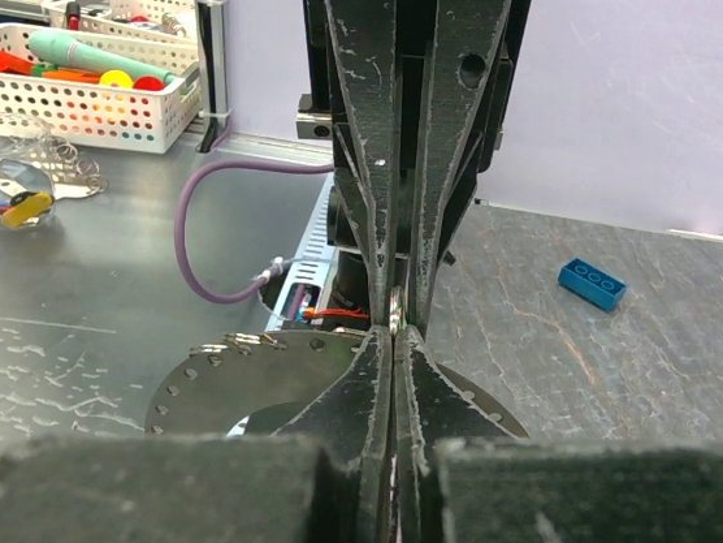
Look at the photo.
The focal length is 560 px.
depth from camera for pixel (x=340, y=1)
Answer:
Around 154 mm.
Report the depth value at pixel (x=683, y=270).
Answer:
Around 647 mm.
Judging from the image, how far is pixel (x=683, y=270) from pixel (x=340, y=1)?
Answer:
Around 635 mm.
